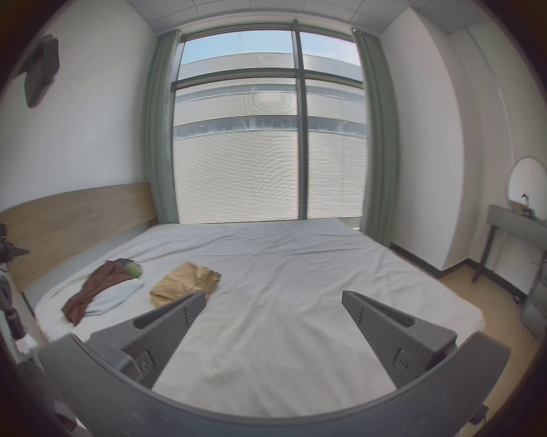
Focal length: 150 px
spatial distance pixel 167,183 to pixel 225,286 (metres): 1.32
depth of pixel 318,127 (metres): 1.32
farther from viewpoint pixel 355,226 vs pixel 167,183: pixel 355,226
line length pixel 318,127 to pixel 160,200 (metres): 1.81
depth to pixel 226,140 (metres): 1.38
